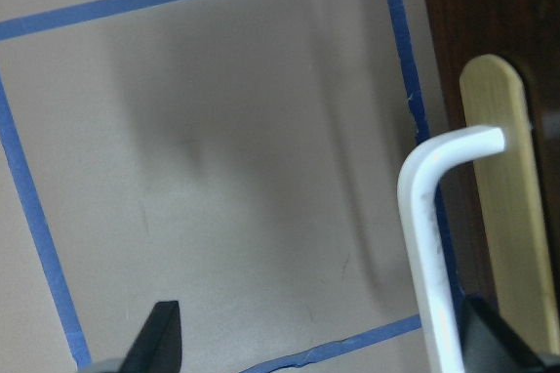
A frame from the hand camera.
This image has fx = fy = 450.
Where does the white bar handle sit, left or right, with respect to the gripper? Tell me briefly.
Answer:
Right, judging by the image.
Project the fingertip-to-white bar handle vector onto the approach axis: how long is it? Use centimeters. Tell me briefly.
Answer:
1.0 cm from the fingertips.
